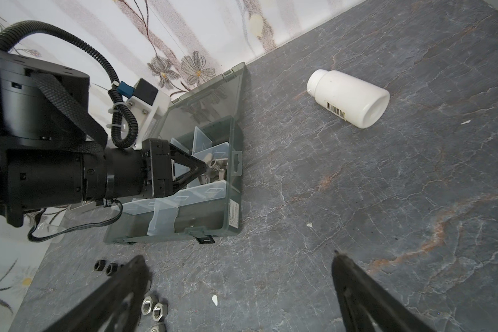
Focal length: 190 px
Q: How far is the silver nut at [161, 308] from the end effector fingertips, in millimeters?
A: 277 mm
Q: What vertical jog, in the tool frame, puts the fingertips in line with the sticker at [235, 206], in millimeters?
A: 97 mm down
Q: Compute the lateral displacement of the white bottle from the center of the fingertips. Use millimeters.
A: 147 mm right
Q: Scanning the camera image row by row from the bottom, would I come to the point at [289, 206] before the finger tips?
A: No
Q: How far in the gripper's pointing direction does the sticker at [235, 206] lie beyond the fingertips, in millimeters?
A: 164 mm
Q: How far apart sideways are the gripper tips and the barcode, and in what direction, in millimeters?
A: 135 mm right
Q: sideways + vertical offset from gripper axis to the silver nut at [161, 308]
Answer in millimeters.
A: 117 mm left, then 230 mm down
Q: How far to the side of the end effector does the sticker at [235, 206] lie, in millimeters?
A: 4 mm left
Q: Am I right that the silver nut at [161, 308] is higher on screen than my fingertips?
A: No
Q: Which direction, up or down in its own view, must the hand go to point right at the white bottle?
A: Up
